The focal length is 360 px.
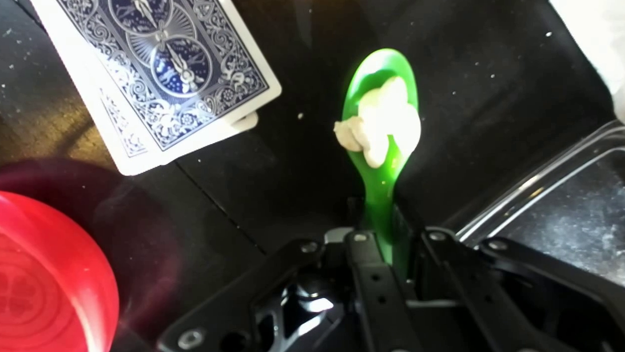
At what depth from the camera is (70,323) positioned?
0.570 feet

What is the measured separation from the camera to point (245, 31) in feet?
0.50

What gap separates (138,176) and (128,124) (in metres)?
0.02

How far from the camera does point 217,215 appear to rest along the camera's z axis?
0.560ft

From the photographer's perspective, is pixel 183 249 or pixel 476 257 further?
pixel 183 249

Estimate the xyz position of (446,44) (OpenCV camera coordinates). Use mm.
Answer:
(58, -57, 159)

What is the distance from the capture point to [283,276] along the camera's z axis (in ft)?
0.34

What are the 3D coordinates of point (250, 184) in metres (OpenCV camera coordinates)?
(-0.028, 0.004, 0.169)

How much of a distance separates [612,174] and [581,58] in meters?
0.06

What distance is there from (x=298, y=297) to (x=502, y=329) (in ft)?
0.21

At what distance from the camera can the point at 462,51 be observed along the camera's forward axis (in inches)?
6.30

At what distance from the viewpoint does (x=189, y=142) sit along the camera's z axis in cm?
16.0

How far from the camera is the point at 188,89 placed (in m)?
0.16

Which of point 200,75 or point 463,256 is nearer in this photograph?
point 463,256

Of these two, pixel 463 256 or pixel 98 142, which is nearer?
pixel 463 256

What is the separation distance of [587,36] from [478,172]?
7.4 centimetres

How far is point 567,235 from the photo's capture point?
0.18 metres
